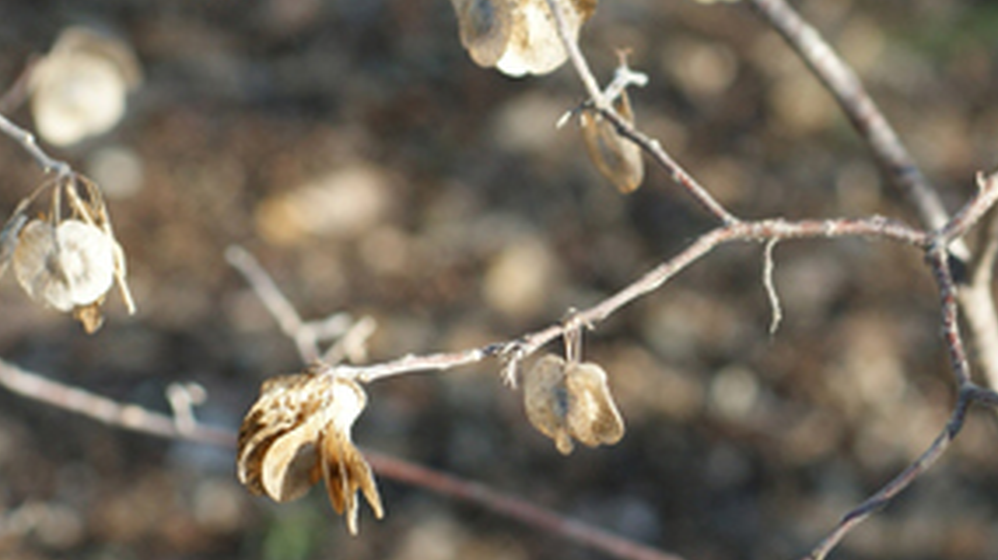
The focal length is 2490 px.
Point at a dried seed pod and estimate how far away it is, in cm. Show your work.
Location: (306, 428)
Opposite edges: (264, 386), (358, 533)
Span in pixels = √((358 - 264)² + (533 - 386)²) = 174 px
Actual span ≈ 2.0 cm
Distance from the camera = focal length · actual span / span in pixels = 2490 · 2.0 / 174 = 28.6 cm
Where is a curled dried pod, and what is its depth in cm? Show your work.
Location: (64, 250)
Opposite edges: (36, 194), (103, 320)
Span in pixels = √((103 - 36)² + (320 - 194)²) = 143 px
Actual span ≈ 1.7 cm
Distance from the camera = focal length · actual span / span in pixels = 2490 · 1.7 / 143 = 29.6 cm
